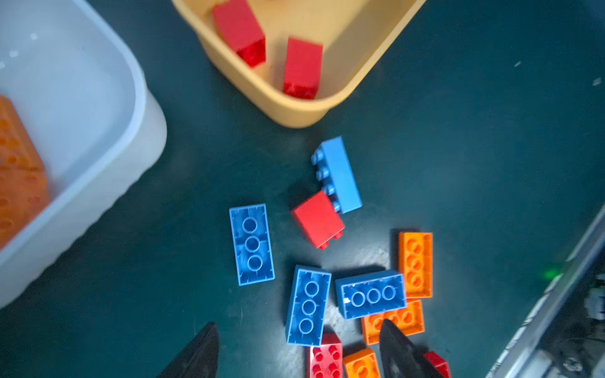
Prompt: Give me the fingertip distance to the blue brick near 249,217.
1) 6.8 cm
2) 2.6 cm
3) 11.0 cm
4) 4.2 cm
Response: 3

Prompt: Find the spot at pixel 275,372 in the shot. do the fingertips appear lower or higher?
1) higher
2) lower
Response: 1

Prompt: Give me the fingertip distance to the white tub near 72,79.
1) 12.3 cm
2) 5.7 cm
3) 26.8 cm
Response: 3

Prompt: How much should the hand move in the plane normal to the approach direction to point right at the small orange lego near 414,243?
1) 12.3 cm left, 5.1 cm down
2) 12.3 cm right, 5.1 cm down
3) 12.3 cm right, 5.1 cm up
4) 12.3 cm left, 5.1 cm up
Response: 2

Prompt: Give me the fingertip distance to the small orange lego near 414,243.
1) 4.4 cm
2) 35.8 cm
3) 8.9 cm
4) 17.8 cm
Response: 4

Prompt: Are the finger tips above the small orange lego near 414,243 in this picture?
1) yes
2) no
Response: 2

